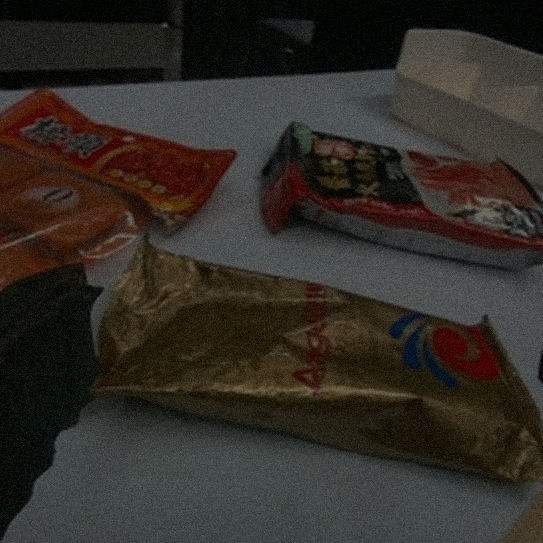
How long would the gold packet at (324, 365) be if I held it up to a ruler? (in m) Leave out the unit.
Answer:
0.194
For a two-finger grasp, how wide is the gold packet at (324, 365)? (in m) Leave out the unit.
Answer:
0.070
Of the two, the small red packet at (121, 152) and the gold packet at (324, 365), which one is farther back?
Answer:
small red packet
